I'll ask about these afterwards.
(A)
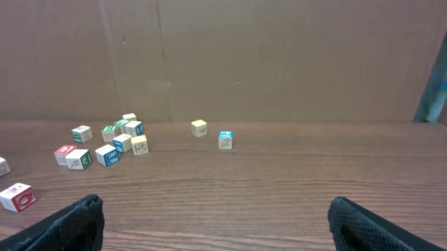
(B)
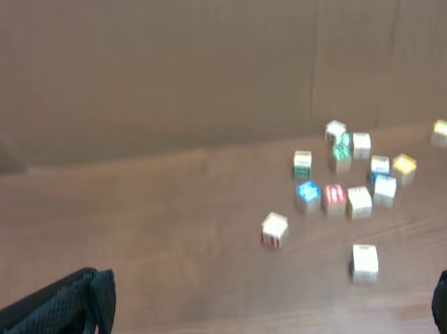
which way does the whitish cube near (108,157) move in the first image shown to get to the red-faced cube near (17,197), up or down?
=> down
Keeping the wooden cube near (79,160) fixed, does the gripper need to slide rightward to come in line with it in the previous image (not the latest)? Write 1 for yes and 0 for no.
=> 0
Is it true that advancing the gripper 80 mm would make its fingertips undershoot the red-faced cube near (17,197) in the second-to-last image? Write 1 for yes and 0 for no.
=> 1
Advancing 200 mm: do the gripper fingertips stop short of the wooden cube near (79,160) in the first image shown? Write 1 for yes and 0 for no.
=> 1
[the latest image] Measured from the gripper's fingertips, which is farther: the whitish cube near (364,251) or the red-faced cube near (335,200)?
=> red-faced cube
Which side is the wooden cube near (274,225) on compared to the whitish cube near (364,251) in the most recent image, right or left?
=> left
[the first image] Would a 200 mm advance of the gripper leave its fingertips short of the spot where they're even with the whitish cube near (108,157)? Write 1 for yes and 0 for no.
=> 1
